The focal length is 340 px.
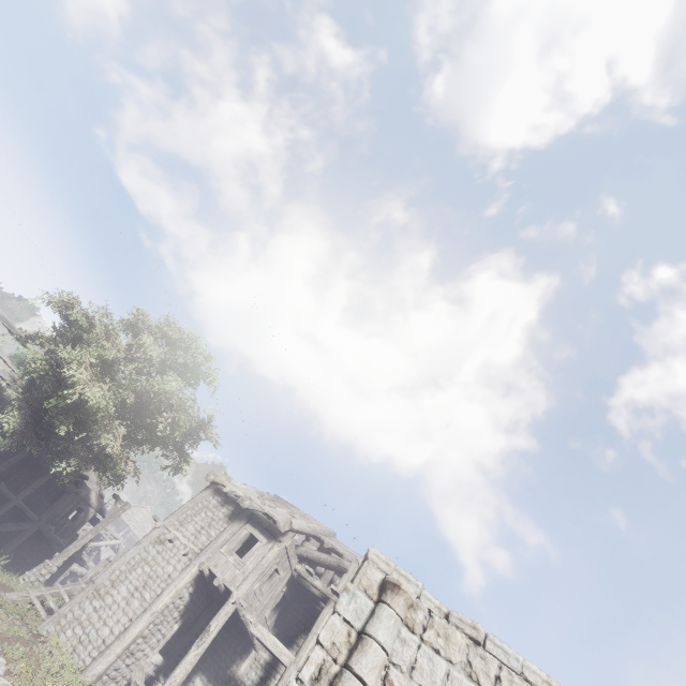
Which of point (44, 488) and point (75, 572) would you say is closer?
point (44, 488)

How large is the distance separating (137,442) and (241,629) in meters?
11.4

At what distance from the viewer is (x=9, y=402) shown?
2064cm

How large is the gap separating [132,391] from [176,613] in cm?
1026

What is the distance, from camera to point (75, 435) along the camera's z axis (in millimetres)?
14828

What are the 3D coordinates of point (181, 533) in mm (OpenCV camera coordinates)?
(-7187, 8476, 15281)

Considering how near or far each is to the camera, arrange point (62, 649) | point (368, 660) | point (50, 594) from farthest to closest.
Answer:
point (50, 594) > point (62, 649) > point (368, 660)

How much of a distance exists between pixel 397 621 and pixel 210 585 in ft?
37.0

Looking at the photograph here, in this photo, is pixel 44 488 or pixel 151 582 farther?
pixel 44 488

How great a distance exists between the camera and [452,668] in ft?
21.6

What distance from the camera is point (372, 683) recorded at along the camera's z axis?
6184mm

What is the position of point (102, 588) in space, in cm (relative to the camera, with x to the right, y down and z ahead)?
(-937, 958, 1336)

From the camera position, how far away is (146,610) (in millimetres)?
12633

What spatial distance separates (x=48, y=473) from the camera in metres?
21.4

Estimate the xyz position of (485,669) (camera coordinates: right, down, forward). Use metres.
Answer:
(2.73, 6.27, 6.59)

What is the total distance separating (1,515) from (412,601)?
26.0 meters

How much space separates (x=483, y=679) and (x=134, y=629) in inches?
478

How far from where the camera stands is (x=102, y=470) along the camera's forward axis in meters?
15.6

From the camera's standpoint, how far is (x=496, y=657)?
6730 mm

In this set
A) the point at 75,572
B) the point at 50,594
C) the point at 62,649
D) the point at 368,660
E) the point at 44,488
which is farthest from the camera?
the point at 75,572

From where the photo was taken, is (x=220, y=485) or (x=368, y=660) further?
(x=220, y=485)

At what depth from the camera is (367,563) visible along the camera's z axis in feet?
26.1

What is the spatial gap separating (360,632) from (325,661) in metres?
0.82
